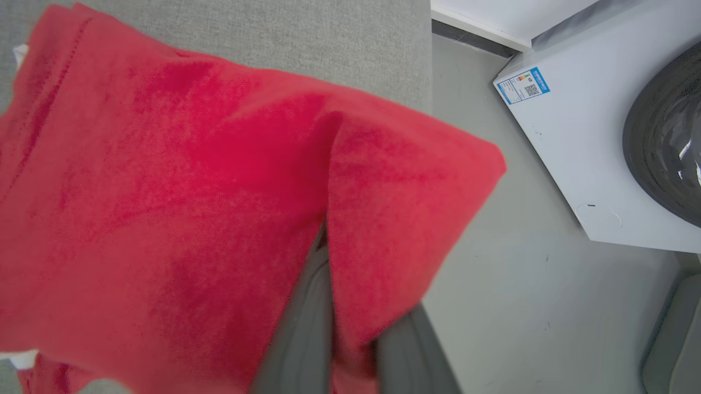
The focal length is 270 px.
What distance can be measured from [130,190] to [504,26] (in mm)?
757

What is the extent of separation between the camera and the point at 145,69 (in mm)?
122

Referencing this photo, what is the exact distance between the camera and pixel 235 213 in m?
0.132

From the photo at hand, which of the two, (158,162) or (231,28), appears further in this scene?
(231,28)

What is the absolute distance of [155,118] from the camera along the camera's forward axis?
124 mm

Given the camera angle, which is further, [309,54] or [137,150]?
[309,54]

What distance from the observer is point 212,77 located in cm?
12.7

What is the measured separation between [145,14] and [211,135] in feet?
0.270

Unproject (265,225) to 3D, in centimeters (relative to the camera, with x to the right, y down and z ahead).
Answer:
(-4.1, 1.6, 13.1)

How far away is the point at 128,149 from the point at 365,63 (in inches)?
6.07

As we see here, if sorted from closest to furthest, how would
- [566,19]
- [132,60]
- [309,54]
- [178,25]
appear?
[132,60], [178,25], [309,54], [566,19]

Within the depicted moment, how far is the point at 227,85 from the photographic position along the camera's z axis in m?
0.128

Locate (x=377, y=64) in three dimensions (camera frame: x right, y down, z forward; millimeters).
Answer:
(21, -95, 197)

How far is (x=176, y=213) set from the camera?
12.8 cm

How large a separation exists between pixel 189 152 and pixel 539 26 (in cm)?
75.7

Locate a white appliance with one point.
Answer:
(580,143)

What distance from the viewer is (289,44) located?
0.558 feet

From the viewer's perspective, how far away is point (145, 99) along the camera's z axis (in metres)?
0.123
